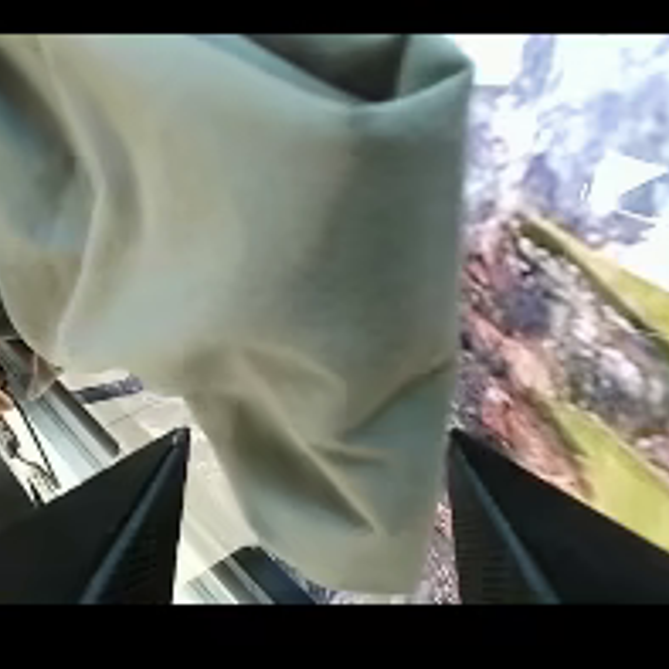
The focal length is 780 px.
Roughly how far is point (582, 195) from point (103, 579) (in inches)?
5.69

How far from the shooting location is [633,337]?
201 millimetres

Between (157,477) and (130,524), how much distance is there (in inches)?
0.58

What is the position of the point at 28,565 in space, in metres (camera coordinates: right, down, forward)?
(-0.040, 0.030, 0.100)

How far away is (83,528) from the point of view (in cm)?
11.2

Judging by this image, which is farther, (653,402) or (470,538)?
(653,402)

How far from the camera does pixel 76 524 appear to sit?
113mm

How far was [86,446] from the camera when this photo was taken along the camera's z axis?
65.8cm

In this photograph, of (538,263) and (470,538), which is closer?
(470,538)

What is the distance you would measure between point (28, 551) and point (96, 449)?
567mm

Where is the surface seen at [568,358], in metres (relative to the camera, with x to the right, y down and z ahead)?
(0.065, 0.007, 0.219)

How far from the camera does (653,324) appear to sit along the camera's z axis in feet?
0.64

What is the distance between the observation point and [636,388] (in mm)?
207

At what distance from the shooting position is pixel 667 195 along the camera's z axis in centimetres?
18.2

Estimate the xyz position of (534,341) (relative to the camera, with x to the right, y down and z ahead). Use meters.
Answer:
(0.057, 0.002, 0.226)

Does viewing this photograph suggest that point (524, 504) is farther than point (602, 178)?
No

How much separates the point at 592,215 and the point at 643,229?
0.042ft

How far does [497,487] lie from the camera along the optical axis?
0.442ft

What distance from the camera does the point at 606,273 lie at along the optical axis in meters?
0.20

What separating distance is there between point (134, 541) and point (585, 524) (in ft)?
0.23
